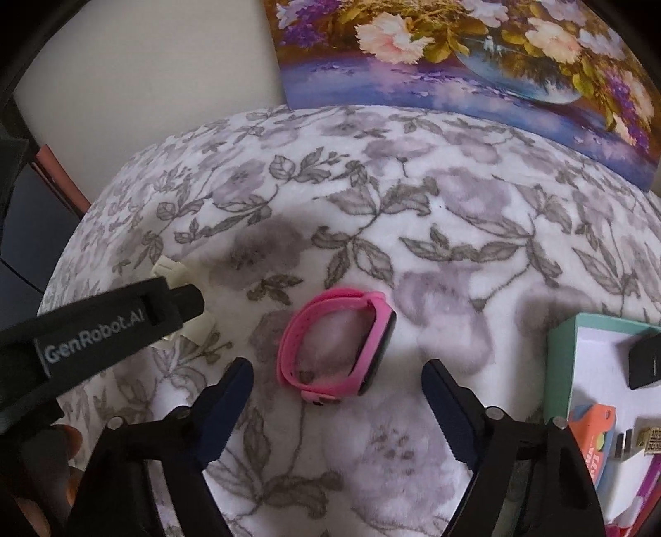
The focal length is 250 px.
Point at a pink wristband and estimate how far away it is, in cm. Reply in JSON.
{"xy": [336, 299], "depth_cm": 12.9}
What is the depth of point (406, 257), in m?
0.149
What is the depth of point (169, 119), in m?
0.366
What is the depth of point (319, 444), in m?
0.111
